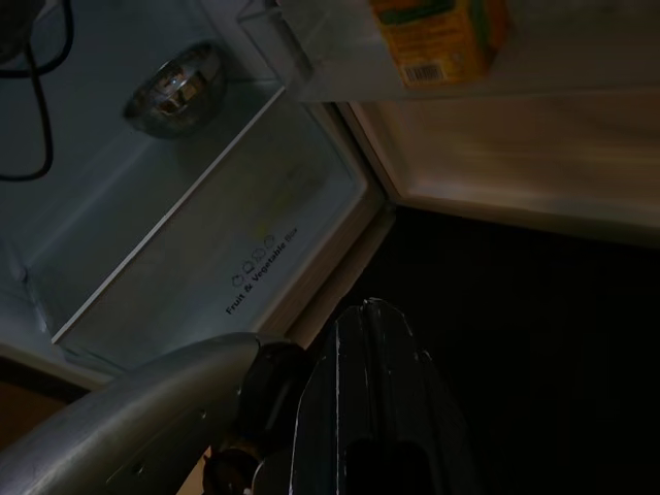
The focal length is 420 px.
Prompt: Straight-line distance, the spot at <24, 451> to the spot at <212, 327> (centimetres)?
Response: 25.3 centimetres.

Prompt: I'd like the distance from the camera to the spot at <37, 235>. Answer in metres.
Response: 0.500 metres.

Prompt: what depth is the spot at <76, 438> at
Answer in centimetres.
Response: 20.0 centimetres.

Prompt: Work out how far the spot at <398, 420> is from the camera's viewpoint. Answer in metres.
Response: 0.069 metres.

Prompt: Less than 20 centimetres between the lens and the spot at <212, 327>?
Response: No.

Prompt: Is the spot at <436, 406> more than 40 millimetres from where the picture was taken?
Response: Yes.

